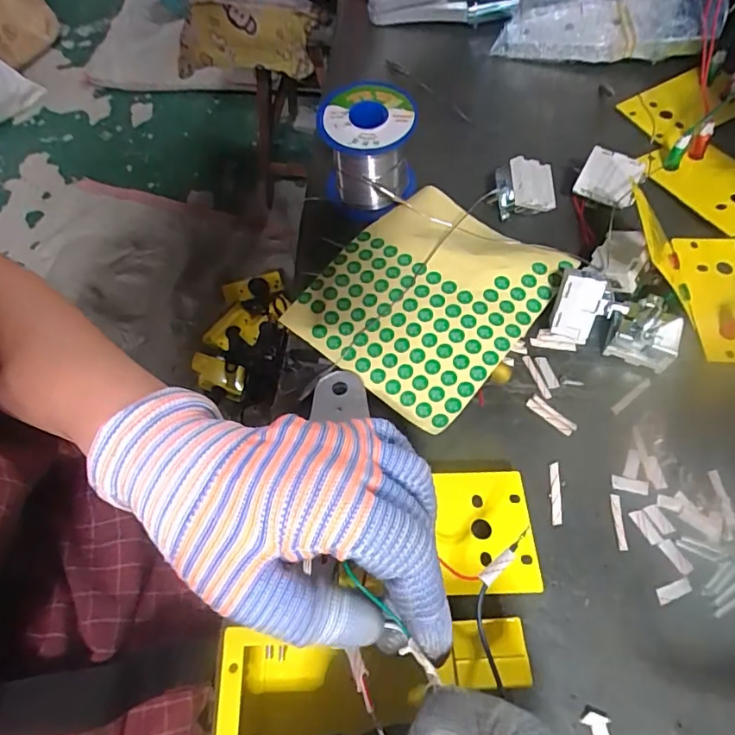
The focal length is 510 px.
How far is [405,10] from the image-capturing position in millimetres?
478

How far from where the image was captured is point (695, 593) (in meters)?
0.25

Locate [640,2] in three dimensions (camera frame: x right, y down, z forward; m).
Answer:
(0.230, -0.308, 0.427)

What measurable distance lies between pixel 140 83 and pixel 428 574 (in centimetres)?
230.7

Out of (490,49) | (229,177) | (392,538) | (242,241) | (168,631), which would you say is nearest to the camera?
(392,538)

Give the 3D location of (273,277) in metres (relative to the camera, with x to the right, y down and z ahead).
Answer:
(-0.215, -0.205, 1.150)

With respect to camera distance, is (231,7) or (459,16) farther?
(231,7)

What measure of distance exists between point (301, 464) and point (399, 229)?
214 mm

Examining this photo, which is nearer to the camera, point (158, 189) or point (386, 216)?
point (386, 216)

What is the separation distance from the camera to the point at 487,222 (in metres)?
0.37

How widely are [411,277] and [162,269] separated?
48.94 inches

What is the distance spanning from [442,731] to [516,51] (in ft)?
1.62

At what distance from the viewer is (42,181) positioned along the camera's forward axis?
160.3 cm

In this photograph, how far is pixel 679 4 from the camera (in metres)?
0.41

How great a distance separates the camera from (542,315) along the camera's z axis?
319 mm

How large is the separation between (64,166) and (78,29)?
2.821 feet

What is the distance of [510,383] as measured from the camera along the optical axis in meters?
0.31

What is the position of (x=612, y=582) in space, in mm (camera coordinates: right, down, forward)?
(126, 110, 260)

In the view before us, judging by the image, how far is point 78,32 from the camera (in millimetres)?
2024

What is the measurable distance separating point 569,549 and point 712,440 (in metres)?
0.10

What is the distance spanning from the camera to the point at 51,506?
324 mm

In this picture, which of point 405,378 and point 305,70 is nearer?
point 405,378

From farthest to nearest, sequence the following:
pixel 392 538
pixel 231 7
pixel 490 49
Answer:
pixel 231 7
pixel 490 49
pixel 392 538
